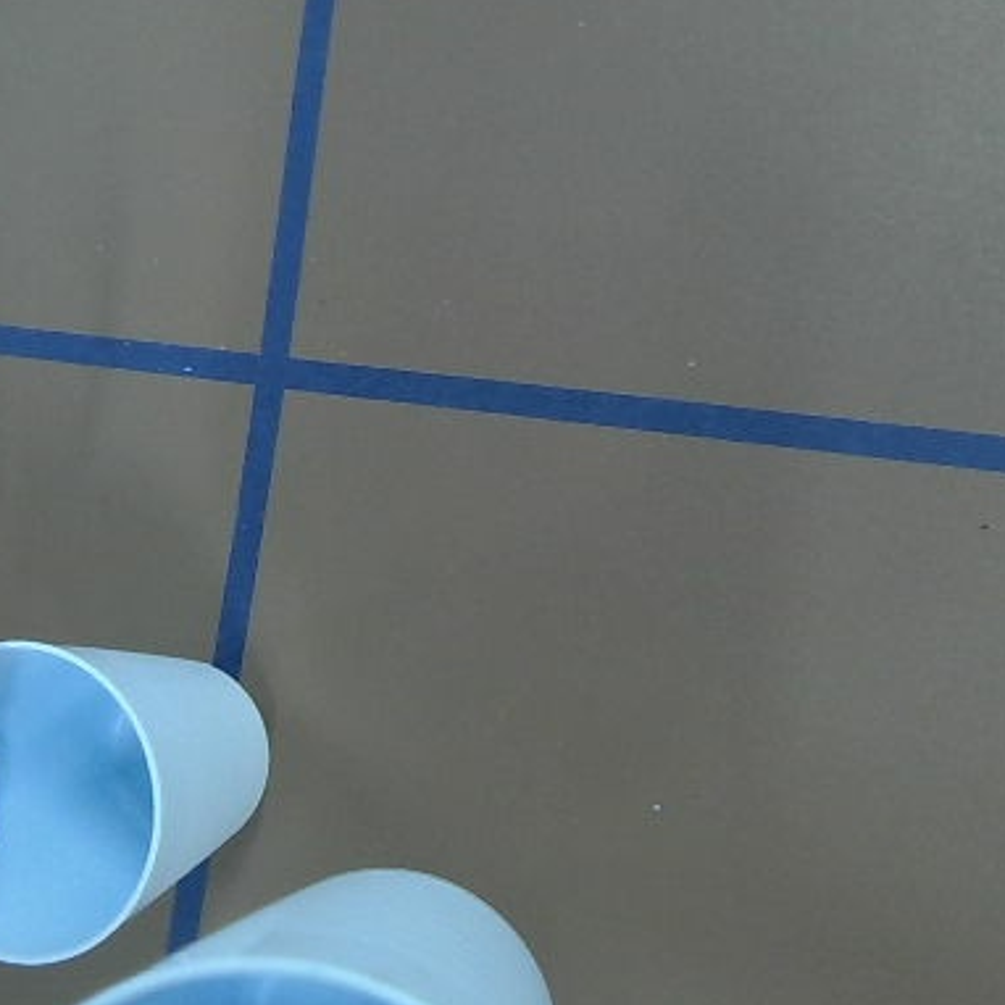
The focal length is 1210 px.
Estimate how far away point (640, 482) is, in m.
0.359
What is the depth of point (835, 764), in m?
0.344
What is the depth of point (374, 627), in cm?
37.5
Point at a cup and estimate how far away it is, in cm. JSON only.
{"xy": [67, 853], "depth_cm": 33.5}
